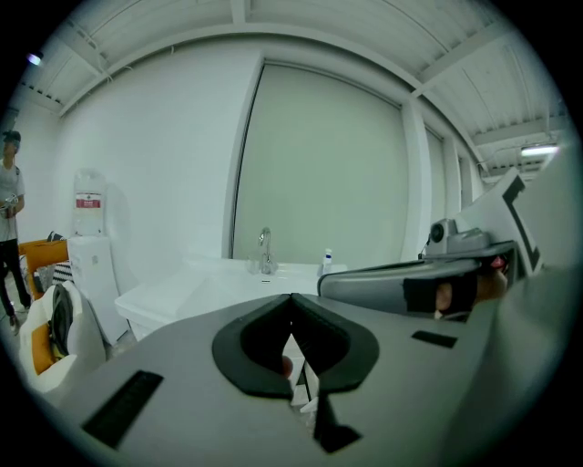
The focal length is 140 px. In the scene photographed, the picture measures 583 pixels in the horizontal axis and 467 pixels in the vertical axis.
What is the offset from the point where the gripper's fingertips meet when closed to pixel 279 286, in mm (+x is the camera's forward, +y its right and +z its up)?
(549, -60, -230)

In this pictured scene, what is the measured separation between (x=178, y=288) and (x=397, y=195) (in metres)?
1.625

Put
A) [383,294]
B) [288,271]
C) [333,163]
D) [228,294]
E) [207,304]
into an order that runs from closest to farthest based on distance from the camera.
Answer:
[383,294] < [207,304] < [228,294] < [288,271] < [333,163]

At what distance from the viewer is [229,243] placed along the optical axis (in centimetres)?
83.5

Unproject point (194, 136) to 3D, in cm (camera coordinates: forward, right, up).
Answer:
(63.4, -57.2, 56.7)

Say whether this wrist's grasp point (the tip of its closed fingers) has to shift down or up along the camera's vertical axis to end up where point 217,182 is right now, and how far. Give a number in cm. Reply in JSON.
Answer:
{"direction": "up", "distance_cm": 31.6}

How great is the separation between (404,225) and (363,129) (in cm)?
93.4

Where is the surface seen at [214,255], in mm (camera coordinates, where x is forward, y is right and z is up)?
(719, -426, -145)

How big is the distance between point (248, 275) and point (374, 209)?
3.421 ft

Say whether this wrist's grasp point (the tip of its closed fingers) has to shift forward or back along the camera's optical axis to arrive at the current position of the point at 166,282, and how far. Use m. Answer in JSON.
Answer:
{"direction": "forward", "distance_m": 0.321}

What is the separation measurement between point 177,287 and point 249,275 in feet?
1.104

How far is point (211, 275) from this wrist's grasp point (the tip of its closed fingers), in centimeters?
66.4

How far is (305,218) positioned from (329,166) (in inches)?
16.61

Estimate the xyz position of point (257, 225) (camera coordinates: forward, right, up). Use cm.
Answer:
(88.6, -21.1, 3.0)

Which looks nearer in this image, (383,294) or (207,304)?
(383,294)

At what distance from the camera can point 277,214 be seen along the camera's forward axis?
89.9 cm

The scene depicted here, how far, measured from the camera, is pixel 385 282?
6.2 cm

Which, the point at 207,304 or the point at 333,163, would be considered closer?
the point at 207,304

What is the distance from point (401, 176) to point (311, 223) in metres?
1.008

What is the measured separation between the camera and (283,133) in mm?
861

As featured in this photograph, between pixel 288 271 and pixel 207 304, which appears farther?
pixel 288 271

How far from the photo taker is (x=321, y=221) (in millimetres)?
944

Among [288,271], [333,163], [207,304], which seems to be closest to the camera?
[207,304]

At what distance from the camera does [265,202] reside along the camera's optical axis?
2.896ft

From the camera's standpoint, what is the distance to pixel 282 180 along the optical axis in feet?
2.910

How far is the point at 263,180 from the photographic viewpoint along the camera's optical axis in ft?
2.851

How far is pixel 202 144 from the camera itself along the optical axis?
64.9 centimetres
